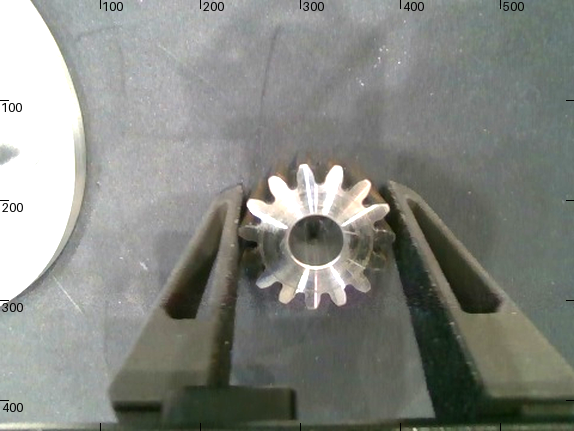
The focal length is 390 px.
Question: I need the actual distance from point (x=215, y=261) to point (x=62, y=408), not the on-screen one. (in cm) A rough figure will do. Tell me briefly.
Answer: Straight-line distance, point (x=215, y=261) to point (x=62, y=408): 12 cm.

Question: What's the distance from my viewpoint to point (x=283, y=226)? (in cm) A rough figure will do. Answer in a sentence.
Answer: The distance between the lens and point (x=283, y=226) is 11 cm.

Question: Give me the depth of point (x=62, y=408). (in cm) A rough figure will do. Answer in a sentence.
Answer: Relative to the camera, point (x=62, y=408) sits at a depth of 16 cm.

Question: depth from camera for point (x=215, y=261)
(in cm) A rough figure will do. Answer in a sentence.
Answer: Point (x=215, y=261) appears at a camera distance of 9 cm.

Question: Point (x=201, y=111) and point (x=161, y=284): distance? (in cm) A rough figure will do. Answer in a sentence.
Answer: The estimated distance from point (x=161, y=284) to point (x=201, y=111) is 6 cm.

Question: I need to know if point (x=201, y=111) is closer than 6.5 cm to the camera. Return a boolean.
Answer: false

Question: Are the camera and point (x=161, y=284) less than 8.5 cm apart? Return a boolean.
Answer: false

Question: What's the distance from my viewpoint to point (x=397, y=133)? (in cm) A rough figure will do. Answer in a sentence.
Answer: The range from the camera to point (x=397, y=133) is 12 cm.

